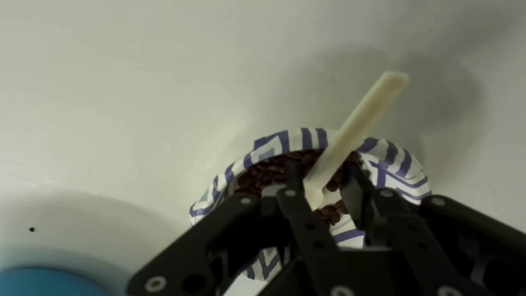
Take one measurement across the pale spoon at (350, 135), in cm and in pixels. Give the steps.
Physical size ≈ 1.3 cm
Endpoints: (340, 128), (361, 143)
Size in pixels = √((361 − 340)² + (143 − 128)²) = 26 px
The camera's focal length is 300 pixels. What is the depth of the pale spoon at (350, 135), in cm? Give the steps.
Depth = focal length × physical size ÷ size in pixels = 300 × 1.3 ÷ 26 = 15.0 cm
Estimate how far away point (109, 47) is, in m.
0.154
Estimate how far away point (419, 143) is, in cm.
19.7
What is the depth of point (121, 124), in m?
0.183
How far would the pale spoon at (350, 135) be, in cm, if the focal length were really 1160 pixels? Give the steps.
Depth = focal length × physical size ÷ size in pixels = 1160 × 1.3 ÷ 26 = 58.0 cm
